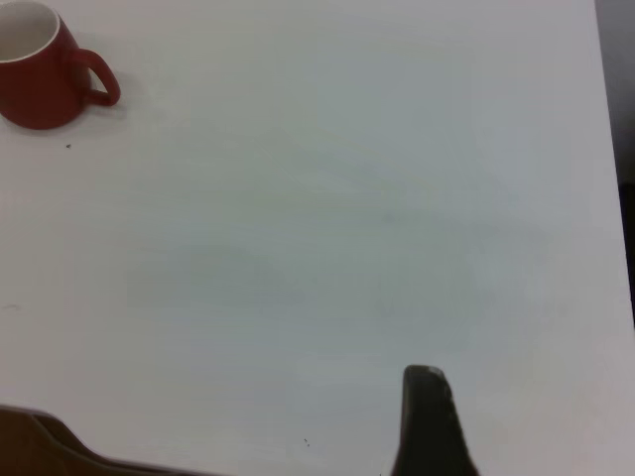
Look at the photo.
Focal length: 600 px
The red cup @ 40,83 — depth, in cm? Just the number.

52.8

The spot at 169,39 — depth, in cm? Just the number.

63.6

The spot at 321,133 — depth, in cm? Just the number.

58.4

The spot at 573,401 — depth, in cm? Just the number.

47.1

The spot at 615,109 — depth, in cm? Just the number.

87.9

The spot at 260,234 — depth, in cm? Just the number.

53.2

